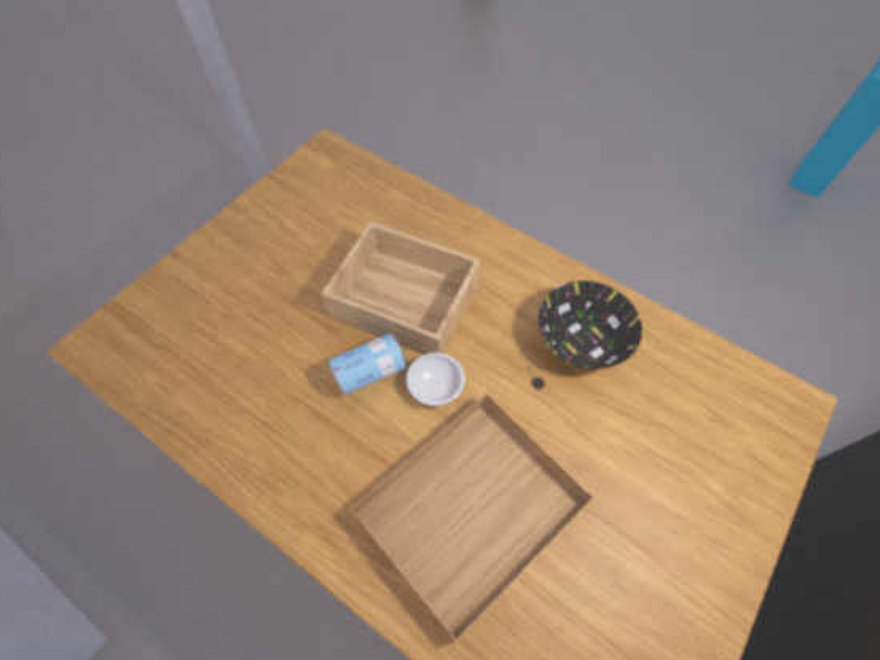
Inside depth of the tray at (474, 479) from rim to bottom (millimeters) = 41
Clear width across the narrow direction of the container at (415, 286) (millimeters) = 168
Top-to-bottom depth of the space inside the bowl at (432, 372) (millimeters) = 30
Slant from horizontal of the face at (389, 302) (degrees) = 0
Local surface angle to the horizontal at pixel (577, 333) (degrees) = 0
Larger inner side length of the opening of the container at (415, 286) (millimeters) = 209
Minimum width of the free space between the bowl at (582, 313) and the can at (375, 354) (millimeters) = 234
